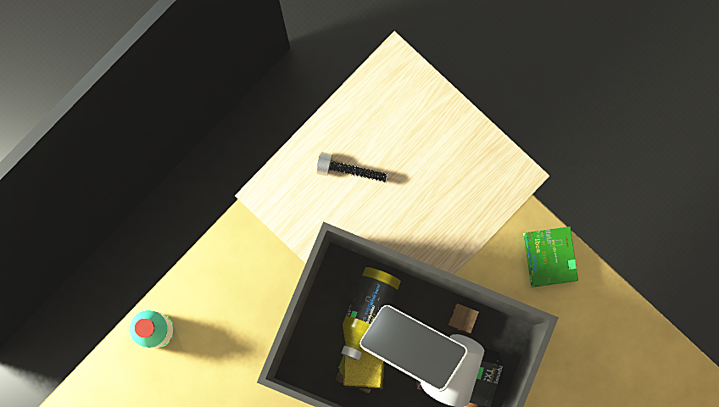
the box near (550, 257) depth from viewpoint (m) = 2.45
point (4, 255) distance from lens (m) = 2.75
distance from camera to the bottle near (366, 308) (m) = 2.32
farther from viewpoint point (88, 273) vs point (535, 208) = point (88, 273)
